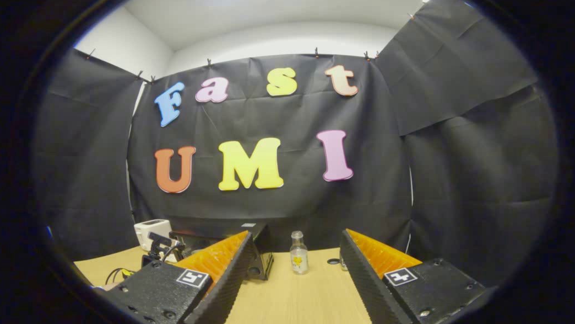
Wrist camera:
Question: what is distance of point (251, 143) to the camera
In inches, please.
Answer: 36.9

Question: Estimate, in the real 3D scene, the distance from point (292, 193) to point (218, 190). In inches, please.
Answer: 15.9

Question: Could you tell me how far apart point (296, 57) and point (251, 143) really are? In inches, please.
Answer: 30.0

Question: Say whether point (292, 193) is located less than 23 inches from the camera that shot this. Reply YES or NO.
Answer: NO

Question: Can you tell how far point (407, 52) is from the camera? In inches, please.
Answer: 25.6

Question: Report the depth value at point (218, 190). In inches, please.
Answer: 35.4

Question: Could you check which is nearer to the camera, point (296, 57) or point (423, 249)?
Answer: point (423, 249)

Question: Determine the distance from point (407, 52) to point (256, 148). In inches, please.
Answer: 43.8

